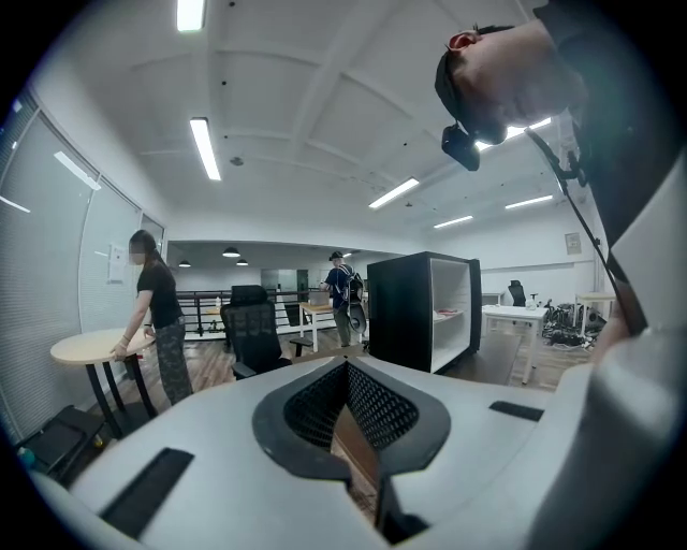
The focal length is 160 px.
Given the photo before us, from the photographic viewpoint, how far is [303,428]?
64 mm

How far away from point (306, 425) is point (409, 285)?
0.59m

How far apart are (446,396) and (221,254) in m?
5.40

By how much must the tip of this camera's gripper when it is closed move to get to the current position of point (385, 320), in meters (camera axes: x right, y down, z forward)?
(0.181, 0.131, 0.594)

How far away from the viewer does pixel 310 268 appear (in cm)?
519.6

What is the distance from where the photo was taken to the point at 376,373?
0.09 m

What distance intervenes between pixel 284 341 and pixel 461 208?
5953 millimetres

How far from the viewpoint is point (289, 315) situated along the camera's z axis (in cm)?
441.9

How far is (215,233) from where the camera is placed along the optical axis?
282.9 cm

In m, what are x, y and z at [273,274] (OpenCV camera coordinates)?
(-2.151, -0.158, 4.725)

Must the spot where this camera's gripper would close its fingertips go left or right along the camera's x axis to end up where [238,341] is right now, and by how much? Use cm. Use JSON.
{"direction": "left", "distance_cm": 84.5}

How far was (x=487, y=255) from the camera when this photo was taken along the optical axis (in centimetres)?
370.7

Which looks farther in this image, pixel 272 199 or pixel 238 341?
pixel 272 199

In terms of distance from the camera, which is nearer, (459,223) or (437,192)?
(437,192)

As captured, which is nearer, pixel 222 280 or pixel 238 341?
pixel 238 341

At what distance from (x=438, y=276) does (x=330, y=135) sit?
10.080 feet

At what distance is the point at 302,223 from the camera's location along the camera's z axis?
370.4 centimetres

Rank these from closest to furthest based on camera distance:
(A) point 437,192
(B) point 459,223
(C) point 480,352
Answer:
(C) point 480,352 → (A) point 437,192 → (B) point 459,223

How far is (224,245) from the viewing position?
13.251 feet

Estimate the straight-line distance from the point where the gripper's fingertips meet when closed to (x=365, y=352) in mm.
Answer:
850

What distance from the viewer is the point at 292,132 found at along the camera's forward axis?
2.18 m

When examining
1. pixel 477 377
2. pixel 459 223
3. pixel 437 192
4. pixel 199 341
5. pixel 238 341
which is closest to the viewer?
pixel 477 377

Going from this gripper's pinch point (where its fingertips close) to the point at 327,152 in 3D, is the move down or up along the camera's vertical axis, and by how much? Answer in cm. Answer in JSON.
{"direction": "up", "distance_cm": 259.0}

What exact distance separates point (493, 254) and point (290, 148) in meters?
5.61

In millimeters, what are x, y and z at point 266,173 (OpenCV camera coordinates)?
(-1686, -2333, 2996)

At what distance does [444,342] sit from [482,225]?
5052 millimetres

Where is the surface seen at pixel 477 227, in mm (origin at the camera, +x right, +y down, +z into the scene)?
(4011, -1580, 3950)
